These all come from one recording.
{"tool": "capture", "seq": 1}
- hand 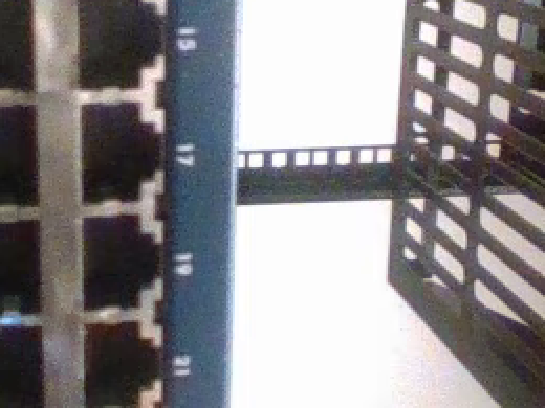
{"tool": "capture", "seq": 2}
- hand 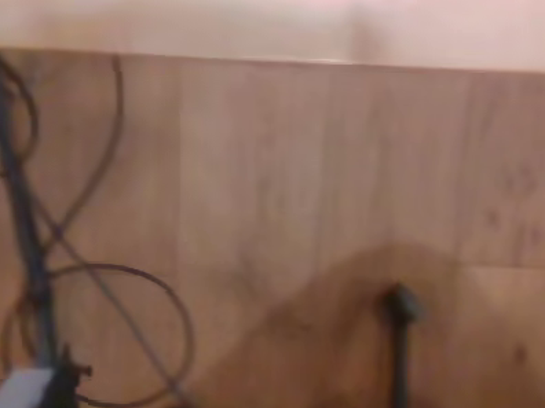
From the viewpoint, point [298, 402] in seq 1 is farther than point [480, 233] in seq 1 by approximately 3180 millimeters.
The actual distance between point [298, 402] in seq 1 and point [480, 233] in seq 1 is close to 3230 millimeters.
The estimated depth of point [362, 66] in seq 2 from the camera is 332 millimeters.
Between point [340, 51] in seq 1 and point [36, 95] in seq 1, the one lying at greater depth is point [340, 51] in seq 1.
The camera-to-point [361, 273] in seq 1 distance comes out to 3575 millimeters.
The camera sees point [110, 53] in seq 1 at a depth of 151 millimeters.
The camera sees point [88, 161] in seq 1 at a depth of 155 millimeters.
